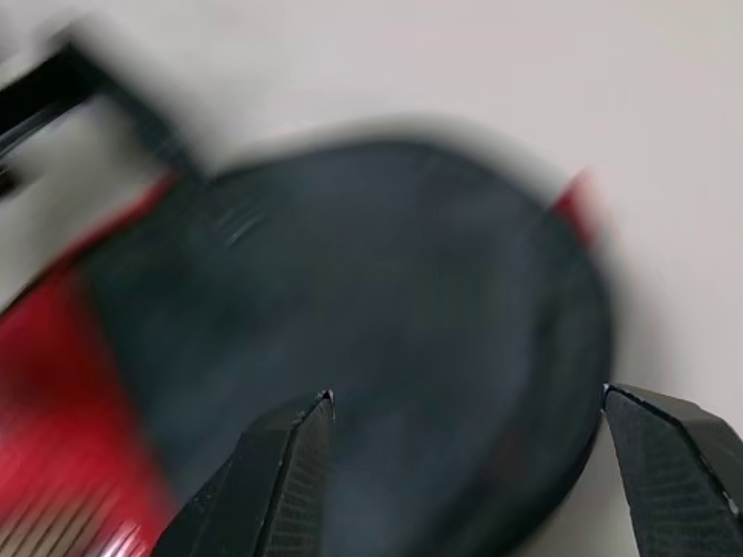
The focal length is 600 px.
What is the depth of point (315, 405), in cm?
9.0
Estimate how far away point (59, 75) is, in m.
0.199
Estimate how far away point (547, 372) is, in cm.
17.2
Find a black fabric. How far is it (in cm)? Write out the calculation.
Pixel: (455, 418)
Opposite edges: (161, 460), (588, 257)
Span in pixels = √((588 − 161)² + (460 − 257)²) = 473 px
Real span ≈ 14.1 cm
Depth = focal length × real span ÷ span in pixels = 600 × 14.1 ÷ 473 = 17.9 cm
